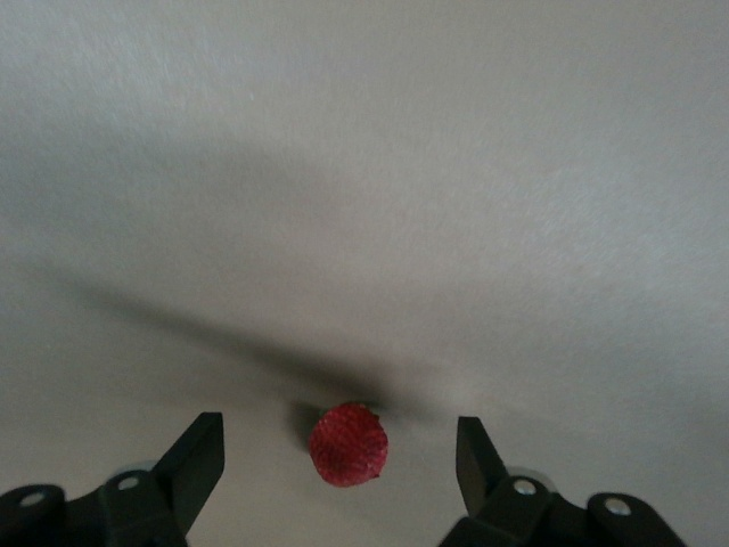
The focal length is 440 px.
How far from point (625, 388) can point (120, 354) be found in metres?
0.208

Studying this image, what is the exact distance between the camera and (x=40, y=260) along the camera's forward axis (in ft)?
0.556

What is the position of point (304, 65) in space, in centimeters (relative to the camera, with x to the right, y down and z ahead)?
(-2.3, -7.7, 15.9)

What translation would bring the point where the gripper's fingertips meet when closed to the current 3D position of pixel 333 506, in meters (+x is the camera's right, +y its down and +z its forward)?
(-0.005, 0.036, 0.026)

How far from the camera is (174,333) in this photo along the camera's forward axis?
6.92 inches

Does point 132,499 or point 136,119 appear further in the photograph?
point 136,119

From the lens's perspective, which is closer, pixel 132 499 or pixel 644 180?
pixel 132 499

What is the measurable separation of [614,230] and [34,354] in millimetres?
236

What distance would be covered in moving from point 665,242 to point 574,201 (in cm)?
4.1

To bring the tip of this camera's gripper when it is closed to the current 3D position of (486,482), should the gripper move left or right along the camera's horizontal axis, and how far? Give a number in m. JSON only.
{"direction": "right", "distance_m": 0.042}

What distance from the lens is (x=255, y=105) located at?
0.530 feet

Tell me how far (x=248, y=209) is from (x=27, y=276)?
91 millimetres

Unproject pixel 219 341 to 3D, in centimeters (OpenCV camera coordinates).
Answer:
(-6.0, 2.5, 17.7)

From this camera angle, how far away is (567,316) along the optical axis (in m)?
0.177

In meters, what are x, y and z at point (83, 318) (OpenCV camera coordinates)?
(-0.113, 0.016, 0.174)

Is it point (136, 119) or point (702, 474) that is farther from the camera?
point (702, 474)

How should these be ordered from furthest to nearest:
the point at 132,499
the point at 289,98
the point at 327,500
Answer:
the point at 327,500 > the point at 289,98 > the point at 132,499

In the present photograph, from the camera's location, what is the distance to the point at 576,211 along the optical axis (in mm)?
170

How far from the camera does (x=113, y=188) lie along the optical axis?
6.52 inches

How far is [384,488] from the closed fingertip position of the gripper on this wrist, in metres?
0.042

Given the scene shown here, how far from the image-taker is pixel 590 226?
17.1 centimetres

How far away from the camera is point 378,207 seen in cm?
16.9

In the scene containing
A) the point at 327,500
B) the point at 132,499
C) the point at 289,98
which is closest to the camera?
the point at 132,499

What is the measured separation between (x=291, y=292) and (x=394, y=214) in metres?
0.050

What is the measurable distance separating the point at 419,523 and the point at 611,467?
0.087 metres

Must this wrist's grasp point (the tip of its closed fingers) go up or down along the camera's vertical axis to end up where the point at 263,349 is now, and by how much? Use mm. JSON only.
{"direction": "up", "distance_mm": 34}

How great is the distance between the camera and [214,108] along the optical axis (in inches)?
6.36
